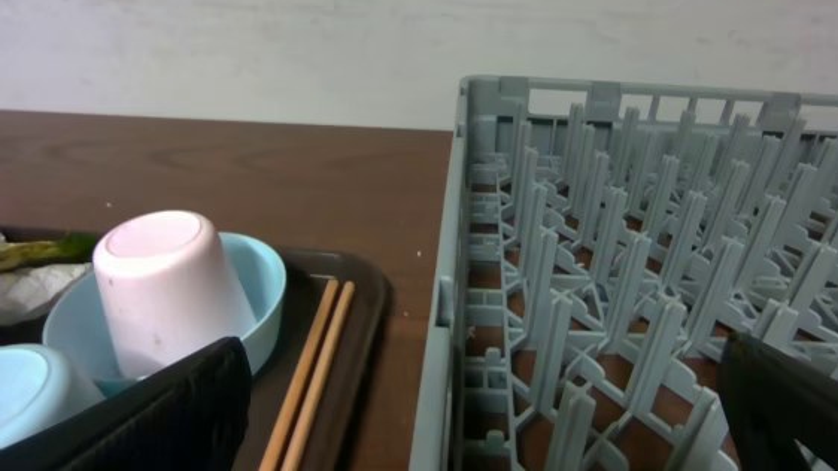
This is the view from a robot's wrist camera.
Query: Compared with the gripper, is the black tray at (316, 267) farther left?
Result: yes
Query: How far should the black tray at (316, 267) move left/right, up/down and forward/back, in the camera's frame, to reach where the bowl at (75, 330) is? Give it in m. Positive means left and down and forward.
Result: +0.102, +0.021, -0.102
